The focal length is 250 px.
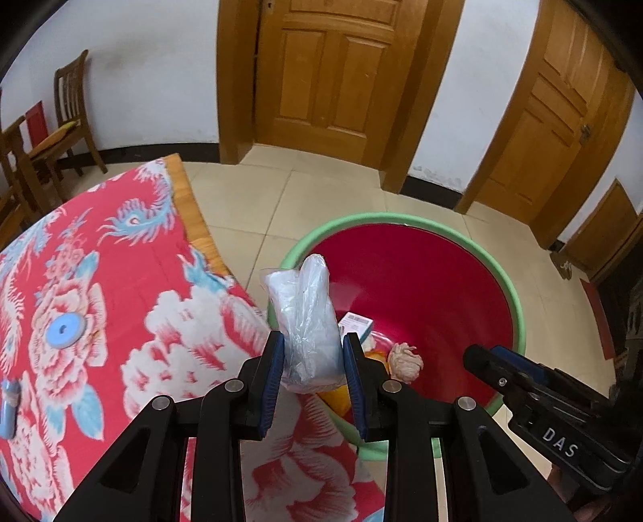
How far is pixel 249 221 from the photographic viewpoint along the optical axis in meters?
0.969

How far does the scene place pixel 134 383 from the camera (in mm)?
113

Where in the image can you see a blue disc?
[64, 326]

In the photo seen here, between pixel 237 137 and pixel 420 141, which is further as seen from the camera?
pixel 237 137

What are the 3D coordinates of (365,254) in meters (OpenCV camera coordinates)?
(0.059, -0.025, 0.297)

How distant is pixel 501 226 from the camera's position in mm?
1250

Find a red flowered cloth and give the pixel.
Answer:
(101, 281)

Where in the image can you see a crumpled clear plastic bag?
(306,317)

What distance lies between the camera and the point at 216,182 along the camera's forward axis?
1093 mm

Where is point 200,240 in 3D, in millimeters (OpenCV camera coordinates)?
(-93, -28, 184)

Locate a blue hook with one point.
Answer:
(8, 406)

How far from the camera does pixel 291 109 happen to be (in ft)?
3.749

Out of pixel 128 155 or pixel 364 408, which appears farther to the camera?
pixel 128 155

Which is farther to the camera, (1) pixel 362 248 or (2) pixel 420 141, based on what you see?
(2) pixel 420 141

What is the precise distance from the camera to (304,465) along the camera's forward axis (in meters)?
0.105

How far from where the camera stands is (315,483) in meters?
0.099

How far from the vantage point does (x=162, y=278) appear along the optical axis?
158 mm

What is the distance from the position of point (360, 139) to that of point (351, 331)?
119.1cm

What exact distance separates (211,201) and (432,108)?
1.071 metres

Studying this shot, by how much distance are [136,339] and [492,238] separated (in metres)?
1.543

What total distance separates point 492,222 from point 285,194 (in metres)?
1.267
